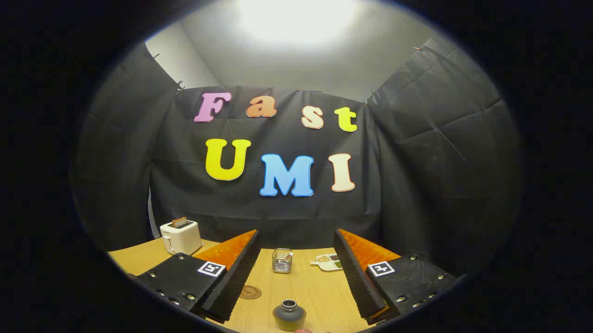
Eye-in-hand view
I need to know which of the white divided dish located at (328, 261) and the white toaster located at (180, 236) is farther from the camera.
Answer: the white divided dish
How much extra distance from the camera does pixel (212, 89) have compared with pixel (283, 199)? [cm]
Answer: 13.7cm
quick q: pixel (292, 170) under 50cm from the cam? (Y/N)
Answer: N
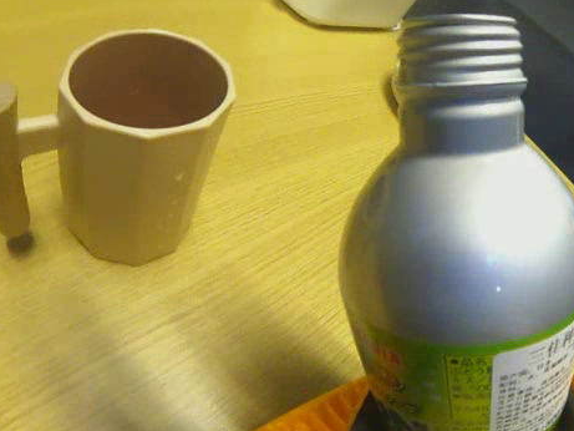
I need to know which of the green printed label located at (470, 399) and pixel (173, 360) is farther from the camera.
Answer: pixel (173, 360)
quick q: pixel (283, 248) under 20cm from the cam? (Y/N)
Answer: N
